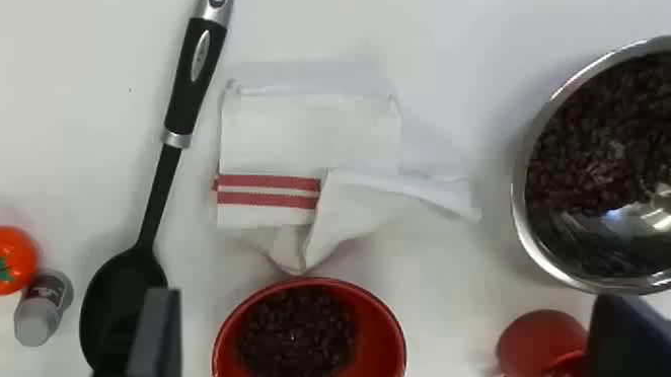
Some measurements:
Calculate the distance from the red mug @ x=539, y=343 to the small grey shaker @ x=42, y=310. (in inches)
15.5
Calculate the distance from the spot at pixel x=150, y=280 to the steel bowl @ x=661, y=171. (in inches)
15.9
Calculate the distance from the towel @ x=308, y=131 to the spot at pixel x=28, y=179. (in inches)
9.6
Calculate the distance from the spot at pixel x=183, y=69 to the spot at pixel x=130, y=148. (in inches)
3.9
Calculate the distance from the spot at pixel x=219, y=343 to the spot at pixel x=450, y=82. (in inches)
10.4
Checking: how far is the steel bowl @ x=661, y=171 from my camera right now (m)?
0.602
